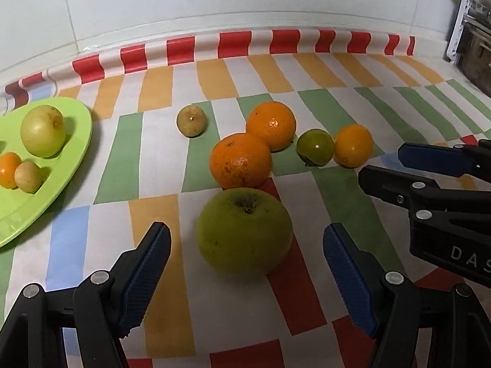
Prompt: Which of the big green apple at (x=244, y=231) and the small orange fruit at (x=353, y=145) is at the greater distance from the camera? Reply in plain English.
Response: The small orange fruit.

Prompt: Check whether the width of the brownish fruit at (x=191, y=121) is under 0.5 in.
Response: No.

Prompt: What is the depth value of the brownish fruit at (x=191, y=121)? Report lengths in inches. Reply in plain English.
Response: Roughly 8.3 in.

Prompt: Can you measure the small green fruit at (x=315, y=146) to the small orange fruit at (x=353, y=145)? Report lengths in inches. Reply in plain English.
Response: 1.2 in or so.

